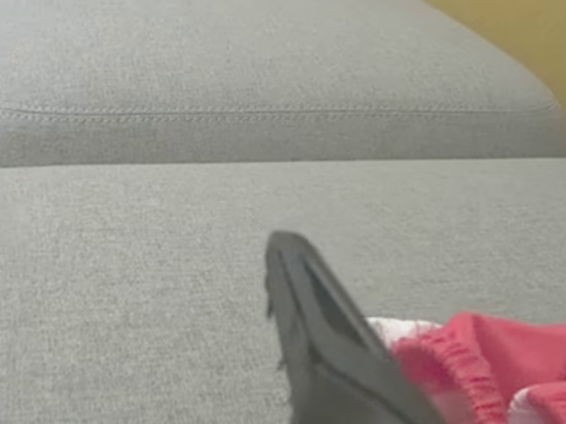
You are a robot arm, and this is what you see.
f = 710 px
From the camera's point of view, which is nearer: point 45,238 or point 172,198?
point 45,238
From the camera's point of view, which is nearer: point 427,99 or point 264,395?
point 264,395
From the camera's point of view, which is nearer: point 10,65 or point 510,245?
point 510,245
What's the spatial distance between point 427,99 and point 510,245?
300 mm
